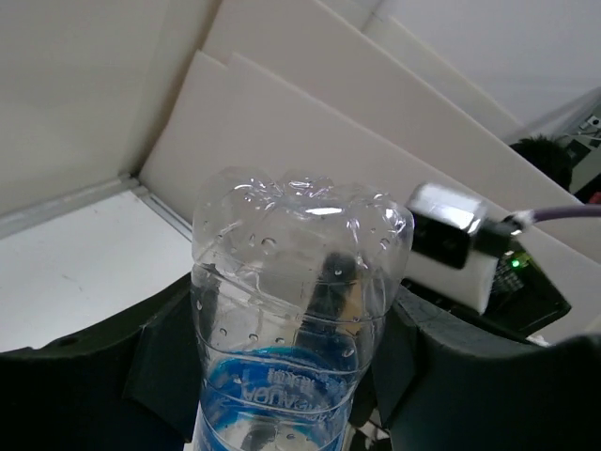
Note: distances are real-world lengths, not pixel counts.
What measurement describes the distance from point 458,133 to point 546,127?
4.810 feet

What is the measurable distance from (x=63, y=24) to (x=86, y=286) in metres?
0.403

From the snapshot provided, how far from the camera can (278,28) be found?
0.739 m

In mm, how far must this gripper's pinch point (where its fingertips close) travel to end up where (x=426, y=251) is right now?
102

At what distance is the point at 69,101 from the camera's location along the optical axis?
60.4 cm

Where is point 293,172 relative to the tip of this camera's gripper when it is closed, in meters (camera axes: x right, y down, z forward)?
(-0.016, -0.145, 0.663)

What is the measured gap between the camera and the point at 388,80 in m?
0.716

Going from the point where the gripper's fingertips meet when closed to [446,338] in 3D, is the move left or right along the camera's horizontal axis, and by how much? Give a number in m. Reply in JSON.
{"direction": "right", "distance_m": 0.034}

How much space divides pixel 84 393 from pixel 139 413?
2.4cm

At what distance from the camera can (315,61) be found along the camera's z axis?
0.741 m

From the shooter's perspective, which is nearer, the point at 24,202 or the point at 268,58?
the point at 24,202

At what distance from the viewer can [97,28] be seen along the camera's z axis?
556mm

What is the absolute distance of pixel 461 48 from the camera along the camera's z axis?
1.749 meters

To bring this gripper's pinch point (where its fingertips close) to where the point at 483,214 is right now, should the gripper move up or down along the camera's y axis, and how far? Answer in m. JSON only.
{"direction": "up", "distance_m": 0.025}

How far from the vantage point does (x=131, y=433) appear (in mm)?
79

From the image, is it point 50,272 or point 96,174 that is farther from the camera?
point 96,174

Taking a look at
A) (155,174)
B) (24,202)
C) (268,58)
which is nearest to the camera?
(24,202)

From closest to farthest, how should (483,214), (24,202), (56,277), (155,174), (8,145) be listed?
(483,214) → (8,145) → (56,277) → (24,202) → (155,174)

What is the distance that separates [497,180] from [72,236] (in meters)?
0.822

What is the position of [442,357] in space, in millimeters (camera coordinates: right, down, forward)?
(23, 21, 62)

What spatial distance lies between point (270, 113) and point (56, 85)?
38.6 centimetres

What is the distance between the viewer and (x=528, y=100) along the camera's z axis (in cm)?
177.3

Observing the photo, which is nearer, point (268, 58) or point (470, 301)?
point (470, 301)

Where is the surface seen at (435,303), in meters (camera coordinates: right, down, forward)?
(0.081, 0.044, 0.225)

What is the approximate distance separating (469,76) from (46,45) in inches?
71.16

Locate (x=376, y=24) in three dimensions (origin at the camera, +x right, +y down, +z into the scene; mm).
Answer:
(361, -1020, 1807)

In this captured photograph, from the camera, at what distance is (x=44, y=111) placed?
576 mm
